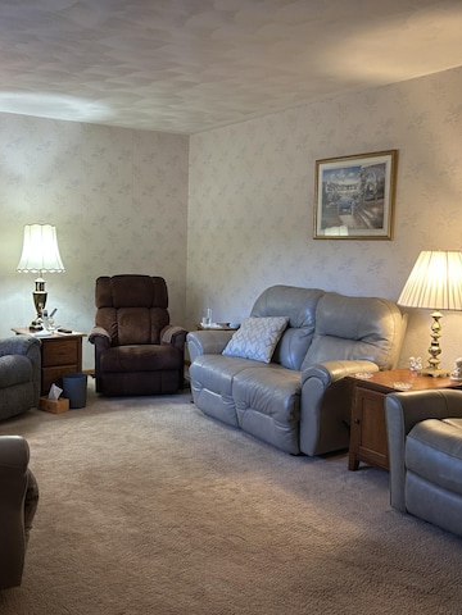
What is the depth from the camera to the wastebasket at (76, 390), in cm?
476.6
